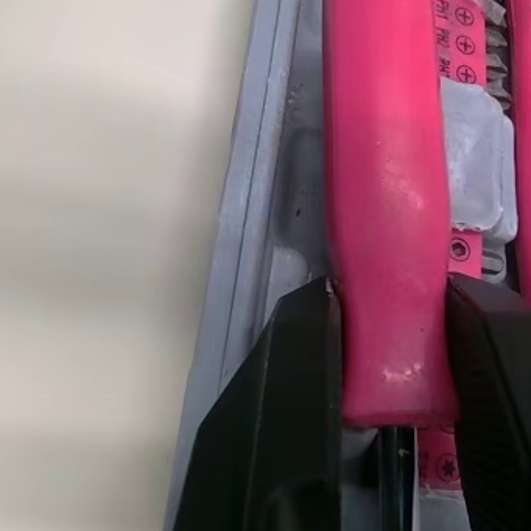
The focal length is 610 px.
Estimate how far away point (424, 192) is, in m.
0.094
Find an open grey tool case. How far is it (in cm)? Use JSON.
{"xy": [260, 126], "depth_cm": 10.6}
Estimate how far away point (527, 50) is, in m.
0.137
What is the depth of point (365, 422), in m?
0.085
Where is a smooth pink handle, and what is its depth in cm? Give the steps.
Pixel: (382, 173)
Opposite edges: (325, 185), (445, 179)
Size in pixels = √((445 − 325)² + (185 − 179)²) = 120 px
True size ≈ 1.9 cm
Distance = focal length × true size ÷ size in pixels = 610 × 1.9 ÷ 120 = 9.7 cm
